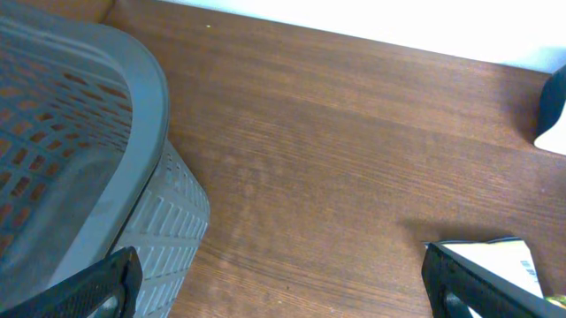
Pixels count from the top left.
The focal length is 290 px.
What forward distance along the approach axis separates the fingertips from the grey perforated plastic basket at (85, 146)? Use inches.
12.0in from the fingertips.
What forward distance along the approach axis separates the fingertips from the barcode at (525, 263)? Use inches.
7.4in from the fingertips.
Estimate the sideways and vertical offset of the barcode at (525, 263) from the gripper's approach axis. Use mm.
The in-plane displacement from the gripper axis to the barcode at (525, 263) amounts to 298mm to the right and 197mm down.
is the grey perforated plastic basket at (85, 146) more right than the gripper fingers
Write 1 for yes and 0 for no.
0
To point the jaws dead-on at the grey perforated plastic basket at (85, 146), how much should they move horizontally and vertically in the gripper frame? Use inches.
The gripper should go 11.3in to the left and 3.6in down.
